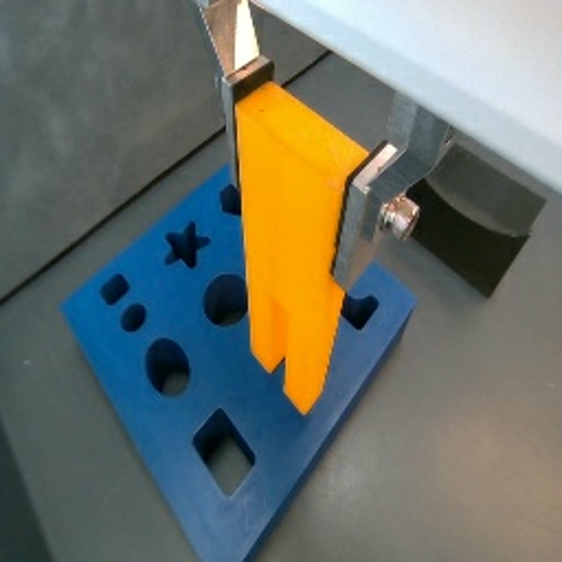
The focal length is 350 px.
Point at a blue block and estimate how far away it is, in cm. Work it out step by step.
Position in the image: (167, 312)
Edge pixels: (92, 278), (328, 438)
Apparent span = sqrt((328 - 92)^2 + (438 - 278)^2) = 285 px
Actual span: about 23.8 cm
Distance from the camera = focal length * actual span / apparent span = 350 * 23.8 / 285 = 29.2 cm
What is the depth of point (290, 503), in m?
0.27
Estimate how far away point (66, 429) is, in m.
0.31
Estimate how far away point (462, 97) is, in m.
0.07
